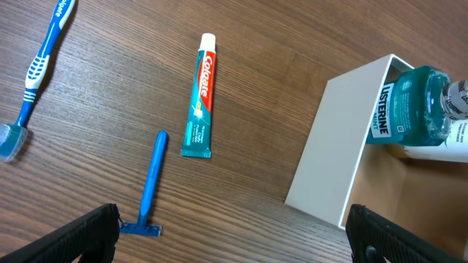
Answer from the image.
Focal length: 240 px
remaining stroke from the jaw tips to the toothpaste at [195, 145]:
0.165 m.
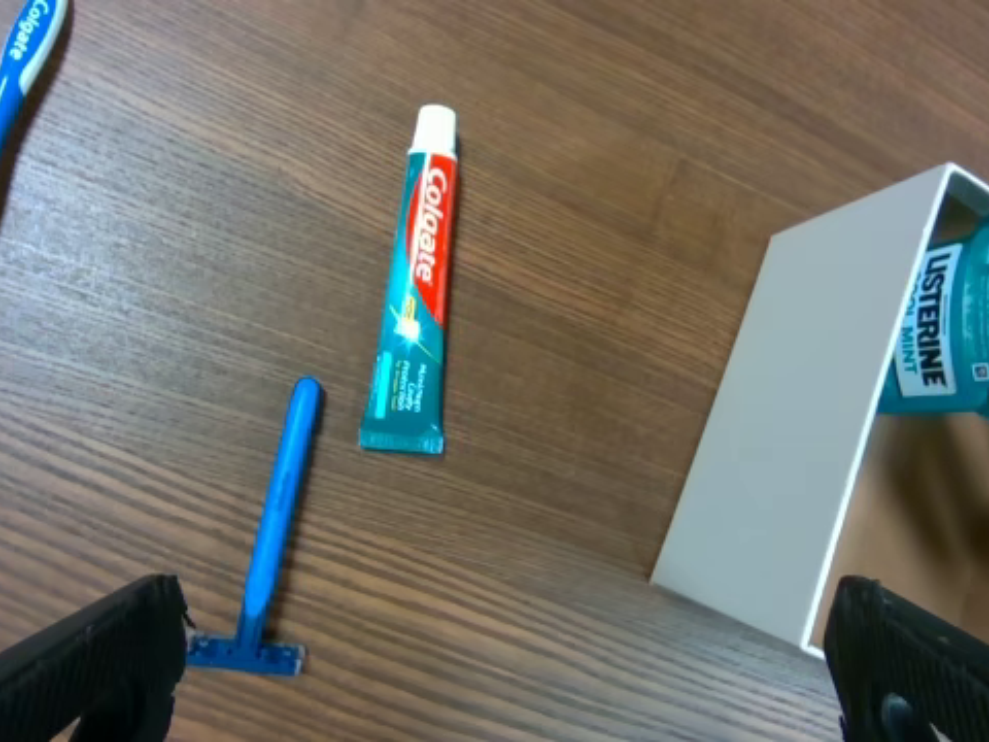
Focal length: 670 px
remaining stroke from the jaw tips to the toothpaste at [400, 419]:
0.164 m.
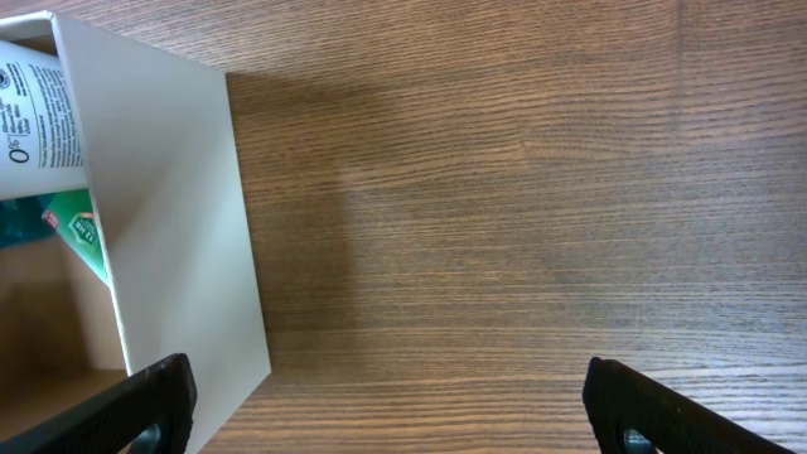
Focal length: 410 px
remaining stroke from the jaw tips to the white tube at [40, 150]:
0.069 m.
